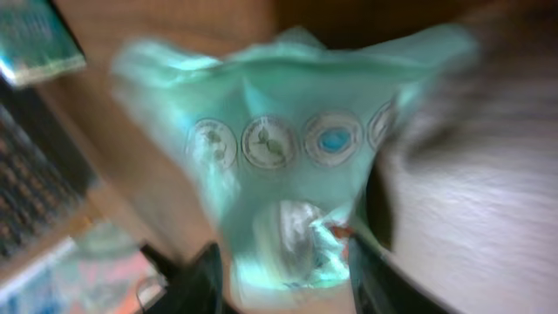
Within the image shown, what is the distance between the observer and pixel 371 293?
70mm

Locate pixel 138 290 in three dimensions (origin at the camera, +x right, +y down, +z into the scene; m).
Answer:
(-0.512, 0.501, 1.040)

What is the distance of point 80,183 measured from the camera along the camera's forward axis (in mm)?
497

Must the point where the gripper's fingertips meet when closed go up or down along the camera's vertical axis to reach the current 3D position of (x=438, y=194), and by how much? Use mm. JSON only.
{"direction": "up", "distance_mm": 21}

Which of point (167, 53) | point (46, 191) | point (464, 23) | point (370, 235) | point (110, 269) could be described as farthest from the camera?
point (110, 269)

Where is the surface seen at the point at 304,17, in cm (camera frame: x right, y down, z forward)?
(0.9, -4.5, 9.2)

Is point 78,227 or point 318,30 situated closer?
point 318,30

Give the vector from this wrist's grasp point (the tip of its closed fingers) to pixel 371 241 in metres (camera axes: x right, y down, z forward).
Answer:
(0.045, 0.005, 0.038)

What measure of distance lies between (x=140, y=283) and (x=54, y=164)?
74.9 cm

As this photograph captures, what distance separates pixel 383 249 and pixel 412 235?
2.1cm

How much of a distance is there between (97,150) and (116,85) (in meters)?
0.22

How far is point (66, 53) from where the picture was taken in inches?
8.54

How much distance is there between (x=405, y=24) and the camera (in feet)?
0.25

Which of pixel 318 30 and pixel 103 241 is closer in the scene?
pixel 318 30

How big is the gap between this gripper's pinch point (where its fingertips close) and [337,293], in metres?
0.11

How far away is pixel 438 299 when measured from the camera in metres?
0.13

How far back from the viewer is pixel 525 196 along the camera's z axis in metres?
0.08

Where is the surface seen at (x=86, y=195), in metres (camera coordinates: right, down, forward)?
(-0.354, 0.075, 0.524)

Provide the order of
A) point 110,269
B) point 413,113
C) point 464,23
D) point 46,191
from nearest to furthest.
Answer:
point 464,23
point 413,113
point 46,191
point 110,269

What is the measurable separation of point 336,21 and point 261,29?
0.103ft

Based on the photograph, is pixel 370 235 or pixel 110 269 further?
pixel 110 269

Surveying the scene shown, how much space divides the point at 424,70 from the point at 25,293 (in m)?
1.13

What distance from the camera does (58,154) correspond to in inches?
18.39

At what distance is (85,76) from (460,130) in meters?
0.29

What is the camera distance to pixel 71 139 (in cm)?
48.1

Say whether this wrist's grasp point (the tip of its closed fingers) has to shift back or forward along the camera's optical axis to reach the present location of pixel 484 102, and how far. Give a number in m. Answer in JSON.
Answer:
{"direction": "back", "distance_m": 0.021}

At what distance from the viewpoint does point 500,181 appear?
8.3 centimetres
